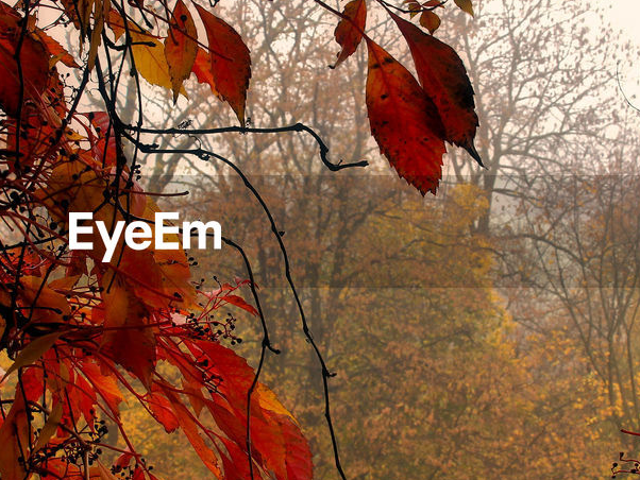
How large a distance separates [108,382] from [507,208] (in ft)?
27.7

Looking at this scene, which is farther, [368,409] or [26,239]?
[368,409]

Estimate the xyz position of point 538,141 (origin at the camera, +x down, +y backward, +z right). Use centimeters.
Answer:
(-96, -877, 210)

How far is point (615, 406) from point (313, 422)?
2.91m

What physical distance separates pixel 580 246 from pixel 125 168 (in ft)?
28.3

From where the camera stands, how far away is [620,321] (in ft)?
29.4

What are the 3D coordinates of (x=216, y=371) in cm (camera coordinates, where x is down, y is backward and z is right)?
(9, -63, -7)

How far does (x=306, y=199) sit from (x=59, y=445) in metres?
7.70

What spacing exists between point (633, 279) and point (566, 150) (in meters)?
1.42

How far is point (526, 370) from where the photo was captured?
9.12 metres

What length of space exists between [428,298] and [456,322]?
360mm

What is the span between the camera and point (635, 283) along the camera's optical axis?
29.2 feet

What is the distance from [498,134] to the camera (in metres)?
8.70

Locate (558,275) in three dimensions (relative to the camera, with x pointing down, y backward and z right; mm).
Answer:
(354, -9064, 2368)

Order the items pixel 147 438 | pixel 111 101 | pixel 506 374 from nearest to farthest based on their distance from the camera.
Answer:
pixel 111 101 → pixel 147 438 → pixel 506 374

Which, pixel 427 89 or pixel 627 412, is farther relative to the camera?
pixel 627 412

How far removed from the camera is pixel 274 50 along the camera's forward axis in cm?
808

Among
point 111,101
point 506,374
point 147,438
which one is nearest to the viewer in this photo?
point 111,101

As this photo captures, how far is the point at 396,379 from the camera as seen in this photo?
851 cm

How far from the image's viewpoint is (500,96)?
8805 mm

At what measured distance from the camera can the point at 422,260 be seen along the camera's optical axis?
8.61 meters

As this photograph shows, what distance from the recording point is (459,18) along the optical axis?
884 centimetres

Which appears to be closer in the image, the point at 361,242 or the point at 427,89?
the point at 427,89
